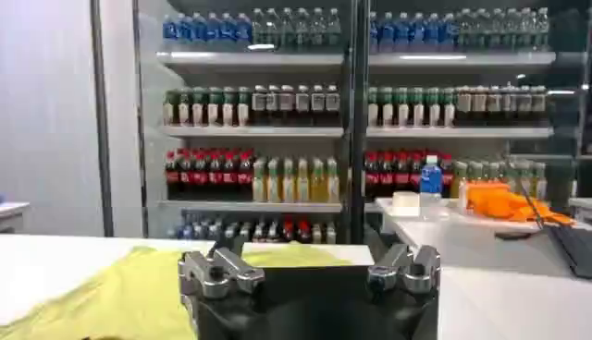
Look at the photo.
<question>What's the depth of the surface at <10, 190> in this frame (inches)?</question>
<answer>about 85.5 inches</answer>
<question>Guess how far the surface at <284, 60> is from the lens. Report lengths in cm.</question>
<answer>about 146.1 centimetres</answer>
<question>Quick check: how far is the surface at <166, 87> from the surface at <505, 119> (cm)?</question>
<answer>about 170.8 centimetres</answer>
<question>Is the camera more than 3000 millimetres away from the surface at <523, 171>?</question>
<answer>no</answer>
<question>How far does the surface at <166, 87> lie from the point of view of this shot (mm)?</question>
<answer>about 1555 millimetres</answer>
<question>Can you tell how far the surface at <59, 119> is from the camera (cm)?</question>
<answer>about 210.0 centimetres</answer>
